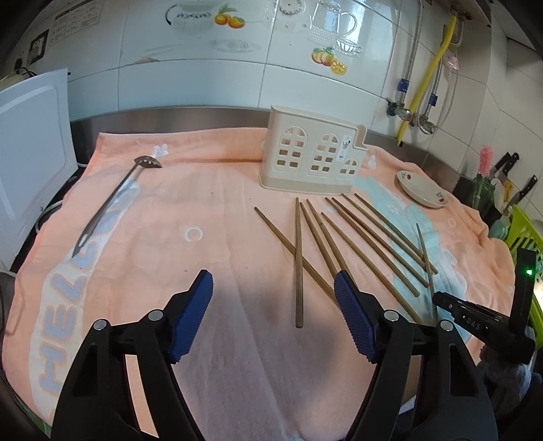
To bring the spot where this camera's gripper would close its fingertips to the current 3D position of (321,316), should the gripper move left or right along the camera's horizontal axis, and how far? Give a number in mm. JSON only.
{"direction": "right", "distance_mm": 50}

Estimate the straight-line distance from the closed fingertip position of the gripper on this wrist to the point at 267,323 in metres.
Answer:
0.08

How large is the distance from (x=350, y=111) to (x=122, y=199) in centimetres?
54.9

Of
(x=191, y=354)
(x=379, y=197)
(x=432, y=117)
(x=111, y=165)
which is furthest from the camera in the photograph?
(x=432, y=117)

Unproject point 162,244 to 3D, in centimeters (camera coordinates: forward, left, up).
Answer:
(22.9, 13.6, -3.1)

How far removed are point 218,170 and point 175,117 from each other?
0.16 metres

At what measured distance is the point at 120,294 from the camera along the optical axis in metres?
0.16

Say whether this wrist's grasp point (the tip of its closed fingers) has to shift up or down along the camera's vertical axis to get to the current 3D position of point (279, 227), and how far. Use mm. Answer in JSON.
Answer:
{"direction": "up", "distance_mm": 23}

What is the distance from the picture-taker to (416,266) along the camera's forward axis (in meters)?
0.28

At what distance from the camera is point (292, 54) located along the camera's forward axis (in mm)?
353

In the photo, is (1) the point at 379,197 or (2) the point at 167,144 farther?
(1) the point at 379,197

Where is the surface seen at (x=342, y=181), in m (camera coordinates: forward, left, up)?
(0.392, -0.136, 0.073)

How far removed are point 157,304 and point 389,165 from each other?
2.161 ft

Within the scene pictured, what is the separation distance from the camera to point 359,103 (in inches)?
18.22

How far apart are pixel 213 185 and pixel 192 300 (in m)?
0.29

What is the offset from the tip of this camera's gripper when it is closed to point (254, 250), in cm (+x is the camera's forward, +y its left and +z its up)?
(12.4, 2.4, -0.4)

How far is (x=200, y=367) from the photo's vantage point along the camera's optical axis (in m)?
0.14

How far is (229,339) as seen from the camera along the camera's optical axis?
164mm

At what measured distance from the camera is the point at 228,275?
21.8 centimetres

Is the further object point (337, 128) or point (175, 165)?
point (175, 165)

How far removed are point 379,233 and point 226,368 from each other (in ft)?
1.02

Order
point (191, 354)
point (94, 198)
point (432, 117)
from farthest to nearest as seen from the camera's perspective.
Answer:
1. point (432, 117)
2. point (94, 198)
3. point (191, 354)

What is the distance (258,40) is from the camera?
1.044ft

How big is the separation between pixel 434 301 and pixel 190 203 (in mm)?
383

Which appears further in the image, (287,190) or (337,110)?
(337,110)

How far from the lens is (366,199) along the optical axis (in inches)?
16.54

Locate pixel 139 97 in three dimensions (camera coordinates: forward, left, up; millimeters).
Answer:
(328, 292, 266)
